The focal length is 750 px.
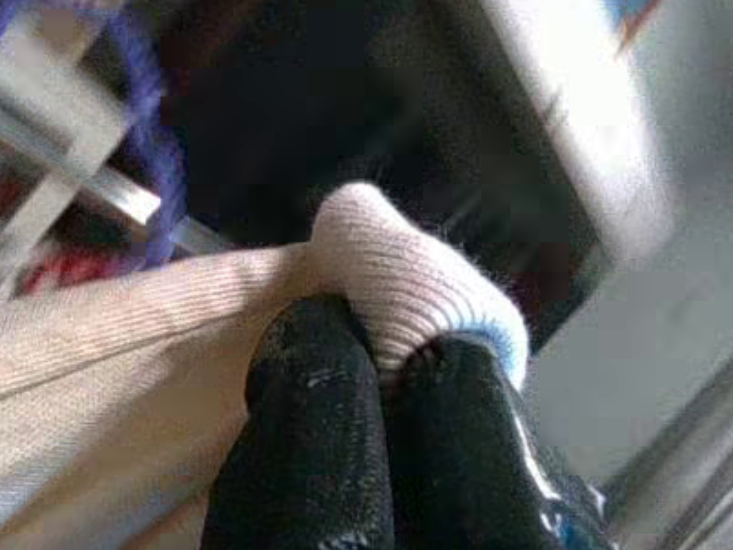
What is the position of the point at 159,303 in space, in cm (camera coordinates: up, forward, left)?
(-0.4, 9.8, 2.8)

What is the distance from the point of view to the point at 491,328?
8.3cm

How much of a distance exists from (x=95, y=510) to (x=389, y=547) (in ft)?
0.16

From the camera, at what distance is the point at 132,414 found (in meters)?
0.10

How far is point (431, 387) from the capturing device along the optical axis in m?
0.07

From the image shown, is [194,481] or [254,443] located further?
[194,481]

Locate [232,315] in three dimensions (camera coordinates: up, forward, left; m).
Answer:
(-0.006, 0.100, 0.018)

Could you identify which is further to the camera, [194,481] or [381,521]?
[194,481]

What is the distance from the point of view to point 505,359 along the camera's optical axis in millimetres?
85

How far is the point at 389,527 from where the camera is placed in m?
0.06

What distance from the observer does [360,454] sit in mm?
64

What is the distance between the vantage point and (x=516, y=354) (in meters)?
0.09

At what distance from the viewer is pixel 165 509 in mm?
96

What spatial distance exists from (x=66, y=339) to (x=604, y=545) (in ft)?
0.22

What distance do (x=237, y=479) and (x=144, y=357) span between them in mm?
36

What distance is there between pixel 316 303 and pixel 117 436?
0.112 feet

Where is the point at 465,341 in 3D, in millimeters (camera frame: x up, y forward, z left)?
(-7, 77, -10)

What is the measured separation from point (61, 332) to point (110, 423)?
1.4 centimetres

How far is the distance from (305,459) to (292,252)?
0.05 meters

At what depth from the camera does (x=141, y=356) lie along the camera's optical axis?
0.10 metres
